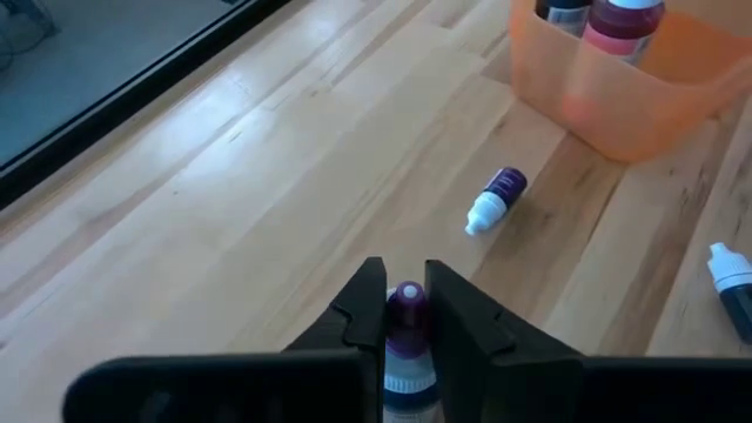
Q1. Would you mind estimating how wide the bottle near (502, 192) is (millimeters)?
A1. Somewhere near 18 mm.

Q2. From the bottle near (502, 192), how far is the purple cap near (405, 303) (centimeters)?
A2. Roughly 14.9 cm in a straight line.

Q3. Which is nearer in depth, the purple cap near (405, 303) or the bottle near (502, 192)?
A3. The nearer one is the purple cap.

